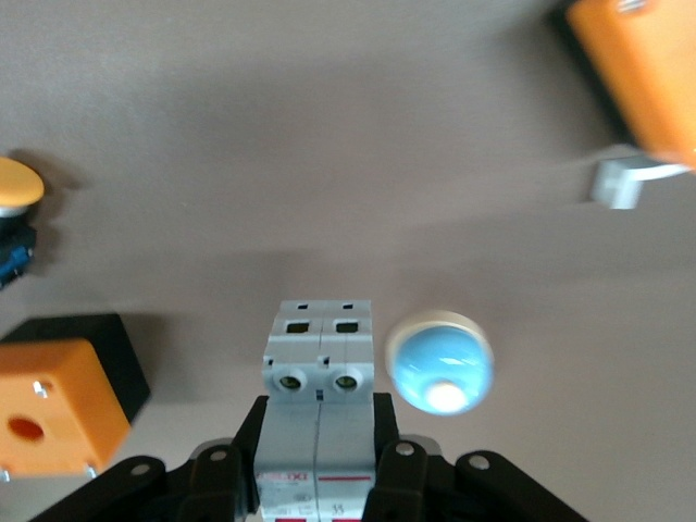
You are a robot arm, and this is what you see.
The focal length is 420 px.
The surface at [395, 97] is at a depth of 210 millimetres.
Of the surface at [283, 501] and the blue-white dome at pixel [437, 362], the one in front from the camera's view is the surface at [283, 501].
Measured from the camera, the surface at [162, 430] is 331 millimetres away.
The surface at [404, 506] lies at roughly 86 millimetres from the camera.
